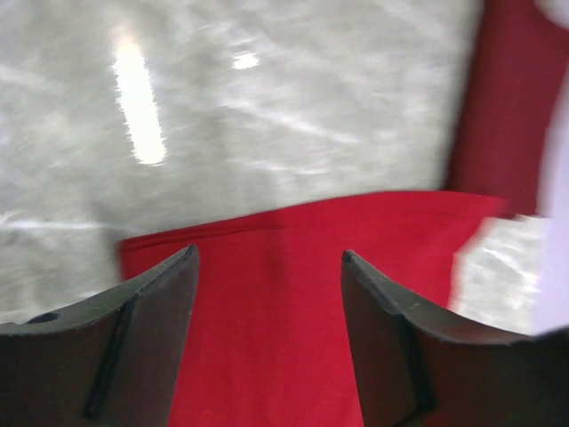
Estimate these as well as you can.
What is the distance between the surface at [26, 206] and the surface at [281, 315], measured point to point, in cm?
20.1
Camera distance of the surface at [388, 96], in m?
0.325
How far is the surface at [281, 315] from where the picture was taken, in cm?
30.2
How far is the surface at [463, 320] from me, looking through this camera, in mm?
79
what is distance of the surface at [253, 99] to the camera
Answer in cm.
25.5
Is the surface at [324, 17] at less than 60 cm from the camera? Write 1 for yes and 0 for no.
1
